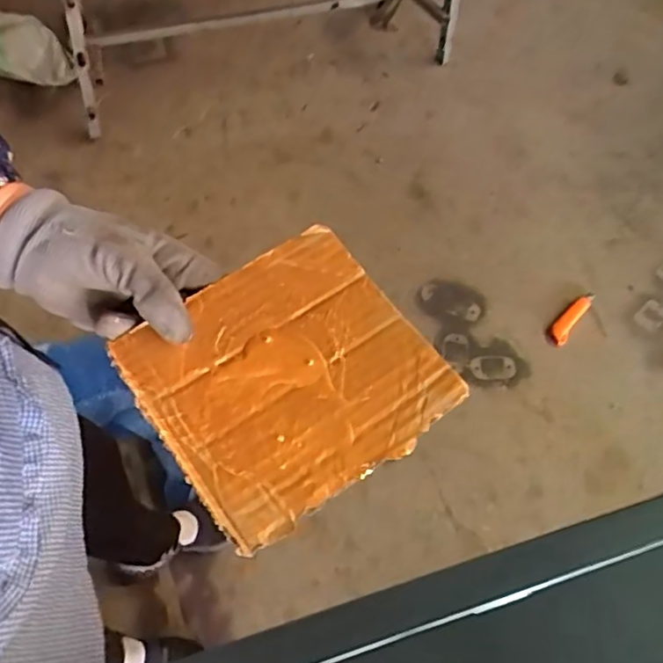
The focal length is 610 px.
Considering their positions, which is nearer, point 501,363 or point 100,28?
point 501,363

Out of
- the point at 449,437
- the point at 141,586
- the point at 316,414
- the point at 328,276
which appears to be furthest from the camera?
the point at 449,437

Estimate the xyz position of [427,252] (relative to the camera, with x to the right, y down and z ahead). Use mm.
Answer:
(278, -227, 1757)

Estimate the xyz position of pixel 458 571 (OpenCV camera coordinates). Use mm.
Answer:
(99, 187, 474)

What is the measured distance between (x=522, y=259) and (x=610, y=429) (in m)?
0.497

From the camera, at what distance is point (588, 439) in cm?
138.1

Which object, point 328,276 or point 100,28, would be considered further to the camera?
point 100,28

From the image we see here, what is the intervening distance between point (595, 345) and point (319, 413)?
1378mm

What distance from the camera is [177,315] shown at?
0.354m

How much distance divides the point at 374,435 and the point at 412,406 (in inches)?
1.15

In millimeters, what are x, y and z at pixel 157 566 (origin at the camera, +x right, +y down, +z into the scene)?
(-335, 454, 1175)

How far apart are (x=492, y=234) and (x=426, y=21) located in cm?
98.9

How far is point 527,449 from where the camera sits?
1.405 m

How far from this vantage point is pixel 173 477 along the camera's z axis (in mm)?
1223

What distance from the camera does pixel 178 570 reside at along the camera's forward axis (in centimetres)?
119.4

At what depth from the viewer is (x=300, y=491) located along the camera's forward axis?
1.084 ft

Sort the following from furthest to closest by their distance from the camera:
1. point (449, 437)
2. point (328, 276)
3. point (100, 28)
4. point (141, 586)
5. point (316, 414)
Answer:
point (100, 28) > point (449, 437) > point (141, 586) > point (328, 276) > point (316, 414)

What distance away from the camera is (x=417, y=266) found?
5.825ft

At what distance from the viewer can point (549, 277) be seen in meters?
1.654

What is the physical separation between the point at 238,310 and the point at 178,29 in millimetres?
1835

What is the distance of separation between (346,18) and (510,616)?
8.023 feet

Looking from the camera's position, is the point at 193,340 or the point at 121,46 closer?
the point at 193,340

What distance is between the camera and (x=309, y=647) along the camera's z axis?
440mm
